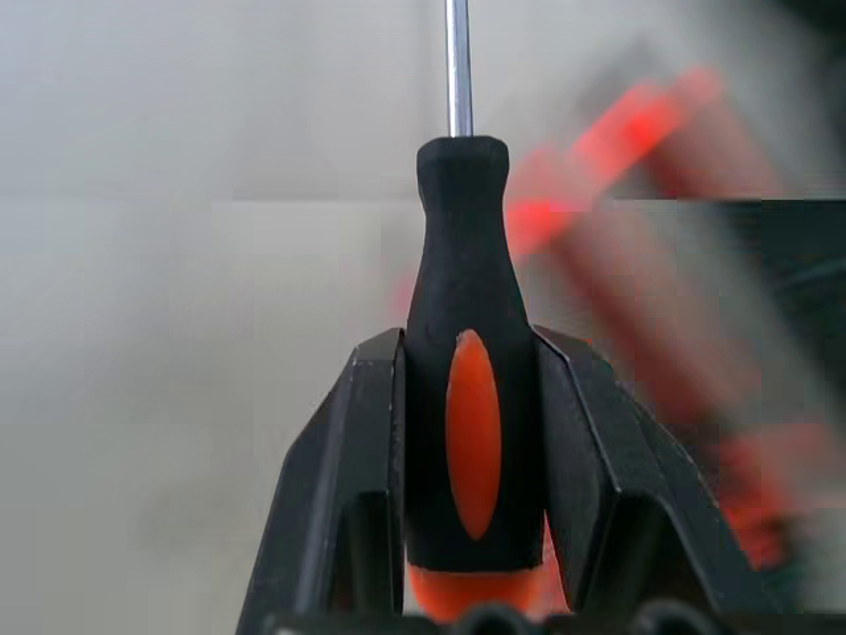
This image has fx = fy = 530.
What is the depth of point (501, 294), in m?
0.083
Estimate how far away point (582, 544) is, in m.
0.064
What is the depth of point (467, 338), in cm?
7.9
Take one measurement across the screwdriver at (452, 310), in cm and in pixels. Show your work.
Physical size ≈ 1.9 cm
Endpoints: (409, 310), (524, 310)
Size in pixels = 524 - 409 = 115 px
